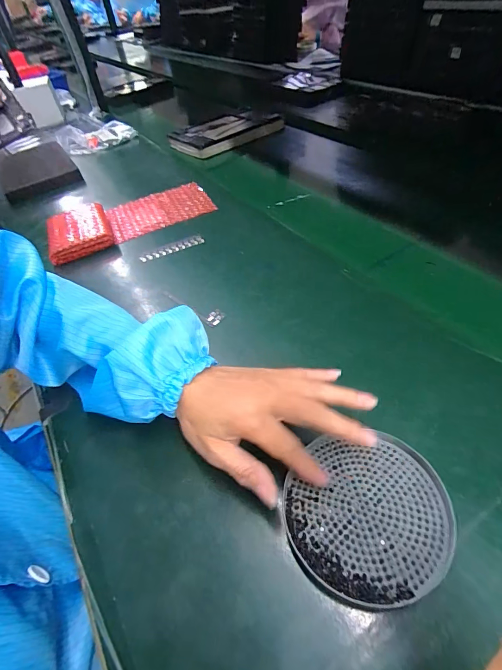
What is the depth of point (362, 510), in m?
0.237
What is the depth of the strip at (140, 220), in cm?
57.1
